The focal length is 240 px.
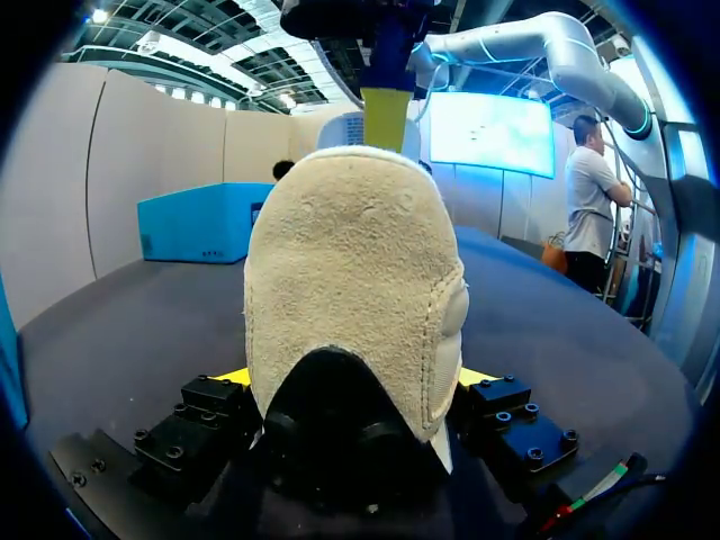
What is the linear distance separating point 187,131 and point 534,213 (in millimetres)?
3115

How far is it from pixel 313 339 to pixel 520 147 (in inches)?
80.95

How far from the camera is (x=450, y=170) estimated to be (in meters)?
1.803

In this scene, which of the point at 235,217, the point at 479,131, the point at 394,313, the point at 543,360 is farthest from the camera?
the point at 479,131

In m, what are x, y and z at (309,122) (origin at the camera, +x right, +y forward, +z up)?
(-0.528, 2.209, 1.697)

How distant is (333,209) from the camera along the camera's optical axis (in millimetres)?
60

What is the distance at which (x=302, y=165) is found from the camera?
6.4 cm

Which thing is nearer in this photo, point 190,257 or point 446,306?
point 446,306

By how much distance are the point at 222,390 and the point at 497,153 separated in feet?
6.700

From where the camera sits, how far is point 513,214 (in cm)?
170.8

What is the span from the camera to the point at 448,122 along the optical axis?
1.545 metres

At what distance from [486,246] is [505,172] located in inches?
63.75

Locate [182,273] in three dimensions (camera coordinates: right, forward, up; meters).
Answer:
(-0.292, 0.321, 0.002)

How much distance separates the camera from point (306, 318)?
6.1 cm

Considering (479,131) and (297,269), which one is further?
(479,131)

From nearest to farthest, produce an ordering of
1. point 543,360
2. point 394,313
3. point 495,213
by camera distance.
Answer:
1. point 394,313
2. point 543,360
3. point 495,213

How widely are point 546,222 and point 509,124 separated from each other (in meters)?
0.870

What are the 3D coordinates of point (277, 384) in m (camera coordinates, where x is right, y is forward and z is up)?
(-0.024, 0.063, -0.033)

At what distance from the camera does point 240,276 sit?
322 millimetres

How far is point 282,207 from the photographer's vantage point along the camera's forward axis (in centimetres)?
6.4

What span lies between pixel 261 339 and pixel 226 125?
2.678 metres

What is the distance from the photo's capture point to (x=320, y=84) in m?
3.599

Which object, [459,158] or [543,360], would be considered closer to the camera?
[543,360]
